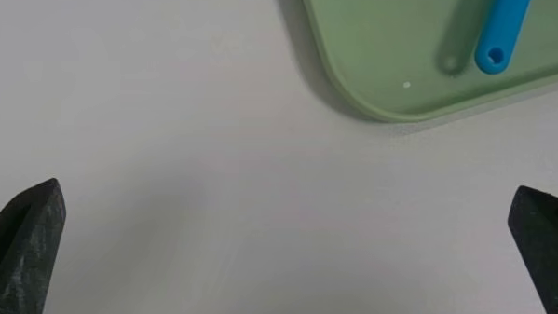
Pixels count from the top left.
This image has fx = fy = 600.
| which farther the spot at (51, 199) or the spot at (60, 161) | spot at (60, 161) |
| measured distance the spot at (282, 144) to the spot at (473, 288) (m) | 0.100 |
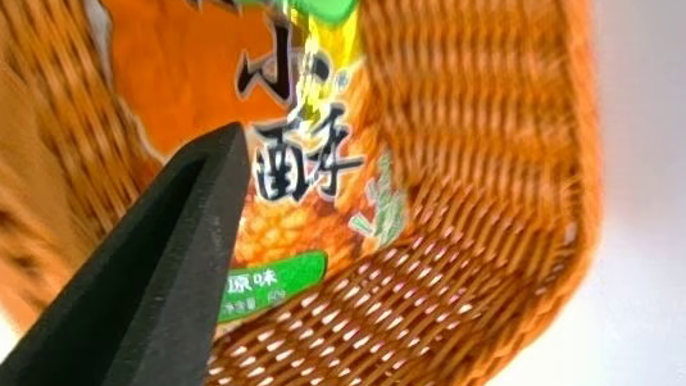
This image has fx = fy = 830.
| measured distance the spot at (467, 204) to the spot at (401, 140) (m) | 0.037 |
